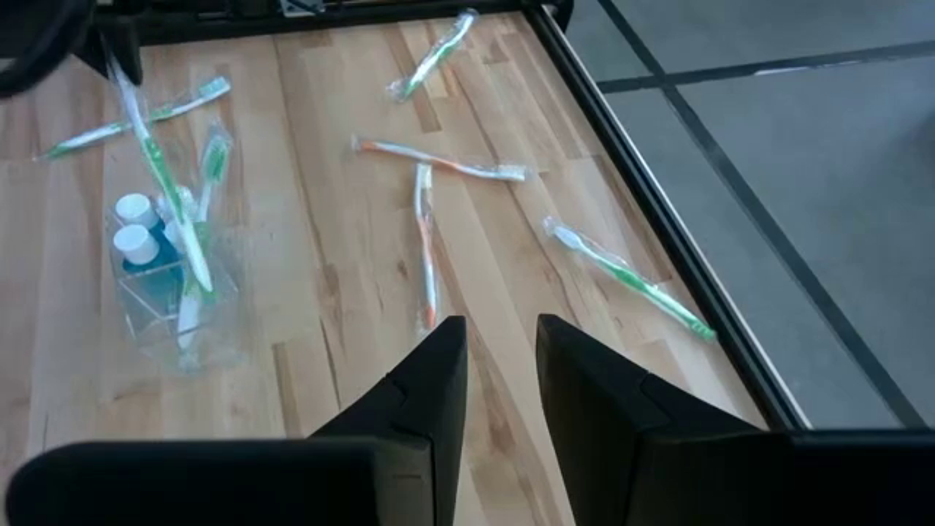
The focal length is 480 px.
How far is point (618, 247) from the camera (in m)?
0.505
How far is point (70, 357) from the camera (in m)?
0.383
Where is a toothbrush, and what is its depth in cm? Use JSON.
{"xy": [615, 268], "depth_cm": 47.5}
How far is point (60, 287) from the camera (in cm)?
40.8
